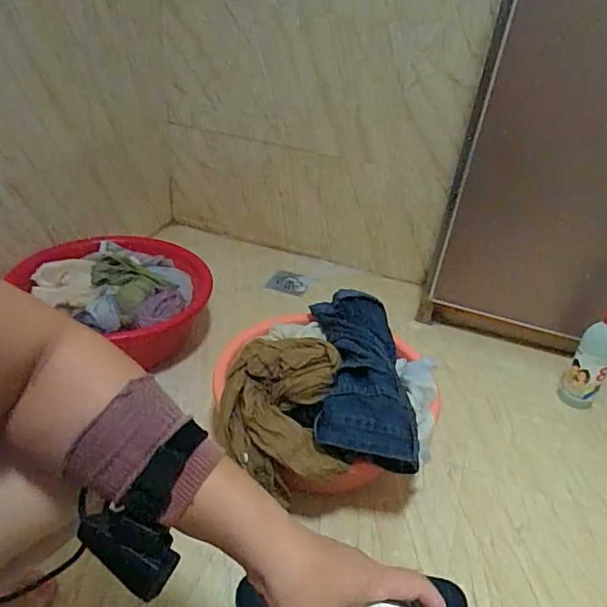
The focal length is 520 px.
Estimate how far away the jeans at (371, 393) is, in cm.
77.6
